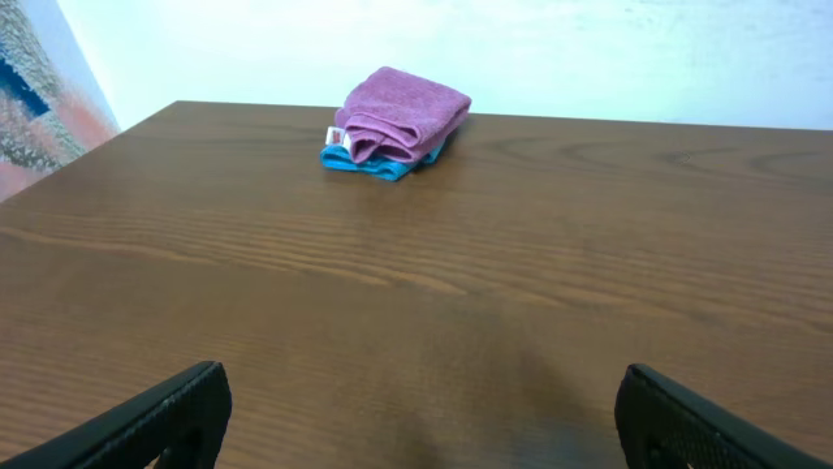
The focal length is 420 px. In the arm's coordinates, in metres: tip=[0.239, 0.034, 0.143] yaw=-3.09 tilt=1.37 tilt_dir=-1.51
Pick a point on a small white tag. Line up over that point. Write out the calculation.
Small white tag: at (341, 137)
Where the gripper would land: below the picture
Gap right in the picture ≈ -0.088 m
Gap up in the picture ≈ 0.369 m
Picture right, in the arm's axes = (cos(yaw), sin(yaw)) = (cos(-3.09), sin(-3.09)) = (-0.999, -0.052)
Picture up, in the arm's axes = (-sin(yaw), cos(yaw)) = (0.052, -0.999)
Move = gap right × picture right + gap up × picture up = -0.088 × (-0.999, -0.052) + 0.369 × (0.052, -0.999) = (0.107, -0.364) m
New position = tip + move = (0.239, 0.034) + (0.107, -0.364) = (0.346, -0.330) m
Distance to move = √(0.107² + (-0.364)²) = 0.379 m
Lined up already (within 0.02 m)? 0.379 ≥ 0.02, so no
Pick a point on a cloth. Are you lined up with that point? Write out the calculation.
Cloth: at (400, 111)
Where the gripper would land: below the picture
Gap right in the picture ≈ -0.025 m
Gap up in the picture ≈ 0.387 m
Picture right, in the arm's axes = (cos(yaw), sin(yaw)) = (cos(-3.09), sin(-3.09)) = (-0.999, -0.052)
Picture up, in the arm's axes = (-sin(yaw), cos(yaw)) = (0.052, -0.999)
Move = gap right × picture right + gap up × picture up = -0.025 × (-0.999, -0.052) + 0.387 × (0.052, -0.999) = (0.045, -0.385) m
New position = tip + move = (0.239, 0.034) + (0.045, -0.385) = (0.284, -0.351) m
Distance to move = √(0.045² + (-0.385)²) = 0.388 m
Lined up (within 0.02 m)? 0.388 ≥ 0.02, so no
